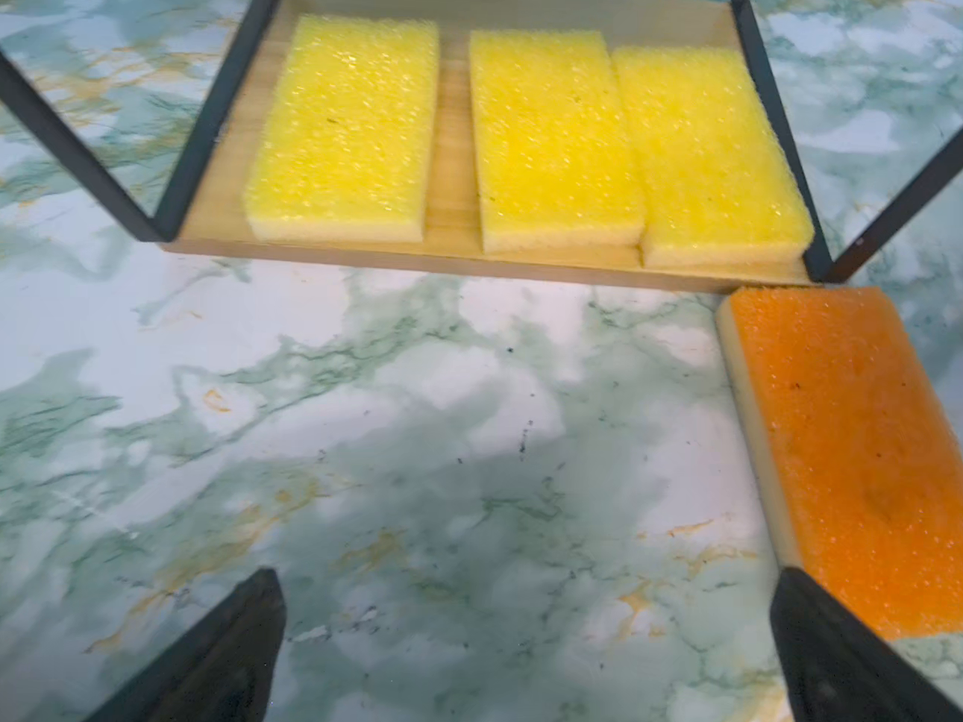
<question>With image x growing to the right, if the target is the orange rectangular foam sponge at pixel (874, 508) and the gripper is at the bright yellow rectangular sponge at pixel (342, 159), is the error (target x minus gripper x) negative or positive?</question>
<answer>Positive.</answer>
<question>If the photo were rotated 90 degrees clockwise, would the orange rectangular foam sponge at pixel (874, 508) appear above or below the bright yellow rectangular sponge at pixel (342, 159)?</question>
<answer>Below.</answer>
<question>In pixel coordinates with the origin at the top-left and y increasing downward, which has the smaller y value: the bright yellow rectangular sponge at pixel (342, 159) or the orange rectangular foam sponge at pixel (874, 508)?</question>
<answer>The bright yellow rectangular sponge.</answer>
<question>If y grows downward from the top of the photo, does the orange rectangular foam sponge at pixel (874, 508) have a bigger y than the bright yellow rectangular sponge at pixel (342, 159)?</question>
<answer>Yes.</answer>
